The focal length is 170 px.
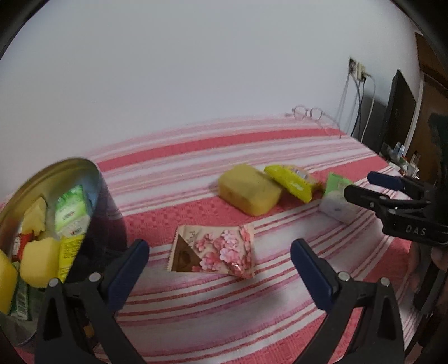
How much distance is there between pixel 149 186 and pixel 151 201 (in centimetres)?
3.3

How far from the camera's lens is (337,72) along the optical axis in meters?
0.437

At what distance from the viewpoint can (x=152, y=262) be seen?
146mm

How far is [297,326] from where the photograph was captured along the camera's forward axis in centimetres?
9.6

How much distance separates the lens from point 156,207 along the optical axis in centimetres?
20.1

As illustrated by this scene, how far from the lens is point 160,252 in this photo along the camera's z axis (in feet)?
0.507

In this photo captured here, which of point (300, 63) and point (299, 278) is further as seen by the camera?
point (300, 63)

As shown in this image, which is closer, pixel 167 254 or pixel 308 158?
pixel 167 254

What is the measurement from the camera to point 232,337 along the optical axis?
0.095 m

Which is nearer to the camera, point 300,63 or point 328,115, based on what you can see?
point 300,63

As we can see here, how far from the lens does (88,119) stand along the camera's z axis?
29.2 centimetres

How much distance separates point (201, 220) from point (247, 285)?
0.279 ft

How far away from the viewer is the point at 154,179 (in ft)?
0.796

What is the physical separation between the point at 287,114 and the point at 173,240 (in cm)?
52.4

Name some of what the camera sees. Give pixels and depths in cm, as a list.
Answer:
- round metal tin [108,213]: 12.9 cm
- pink floral packet [214,254]: 13.4 cm
- yellow sponge [249,193]: 18.5 cm

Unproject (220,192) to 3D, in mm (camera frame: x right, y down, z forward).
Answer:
(1, 1, 207)

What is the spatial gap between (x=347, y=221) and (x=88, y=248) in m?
0.262

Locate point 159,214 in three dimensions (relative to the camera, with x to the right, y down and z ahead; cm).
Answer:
(-6.9, 2.6, 19.3)
